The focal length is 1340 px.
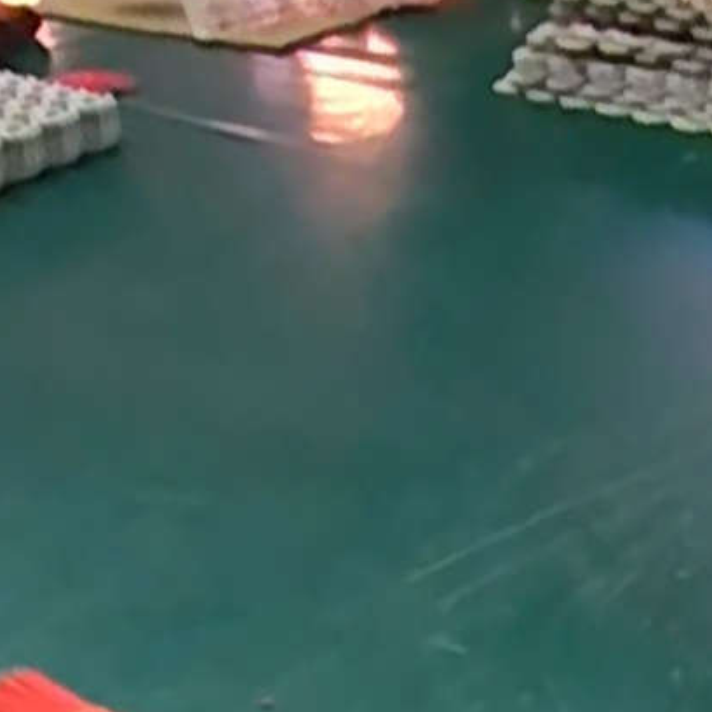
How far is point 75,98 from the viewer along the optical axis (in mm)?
936

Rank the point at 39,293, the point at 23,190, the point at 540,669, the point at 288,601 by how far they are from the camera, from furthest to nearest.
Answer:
the point at 23,190, the point at 39,293, the point at 288,601, the point at 540,669

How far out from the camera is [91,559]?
1.639 feet

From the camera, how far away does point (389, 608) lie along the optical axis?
448 mm

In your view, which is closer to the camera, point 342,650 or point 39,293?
point 342,650

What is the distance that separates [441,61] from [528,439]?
31.59 inches

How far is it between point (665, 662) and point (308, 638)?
0.117 metres

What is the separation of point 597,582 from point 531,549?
0.100ft

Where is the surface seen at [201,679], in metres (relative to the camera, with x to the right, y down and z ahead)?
(-0.051, 0.106, 0.432)

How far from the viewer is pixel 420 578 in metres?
0.461

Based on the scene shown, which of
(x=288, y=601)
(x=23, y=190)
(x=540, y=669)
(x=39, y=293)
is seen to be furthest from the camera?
(x=23, y=190)

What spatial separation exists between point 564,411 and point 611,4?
0.426 meters

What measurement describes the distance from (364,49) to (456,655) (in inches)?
42.31

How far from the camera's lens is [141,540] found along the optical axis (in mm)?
503

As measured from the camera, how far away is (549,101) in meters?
0.923

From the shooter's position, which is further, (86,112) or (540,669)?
(86,112)

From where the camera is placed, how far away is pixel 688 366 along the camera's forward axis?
573 mm

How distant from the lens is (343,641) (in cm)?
43.8

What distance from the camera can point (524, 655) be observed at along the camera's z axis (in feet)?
1.378

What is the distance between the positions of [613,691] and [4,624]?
0.215 metres

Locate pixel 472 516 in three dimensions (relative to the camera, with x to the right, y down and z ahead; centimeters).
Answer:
(4.3, 6.0, 49.2)

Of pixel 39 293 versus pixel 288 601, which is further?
pixel 39 293

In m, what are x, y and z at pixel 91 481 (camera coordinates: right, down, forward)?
(-0.108, 0.052, 0.547)
